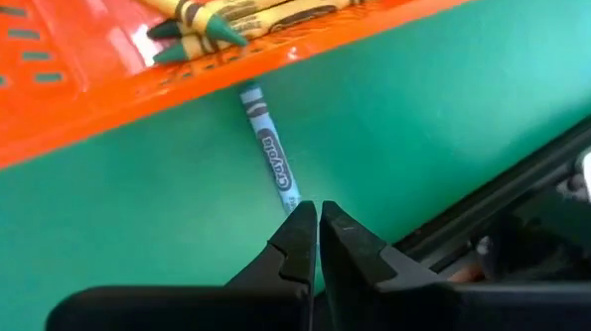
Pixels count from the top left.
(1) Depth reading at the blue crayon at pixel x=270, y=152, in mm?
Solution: Maybe 143 mm.
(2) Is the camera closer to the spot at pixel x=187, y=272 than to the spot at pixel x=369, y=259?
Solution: no
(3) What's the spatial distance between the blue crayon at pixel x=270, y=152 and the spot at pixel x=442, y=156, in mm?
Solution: Close to 88 mm.
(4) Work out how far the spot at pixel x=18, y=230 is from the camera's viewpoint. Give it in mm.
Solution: About 128 mm.
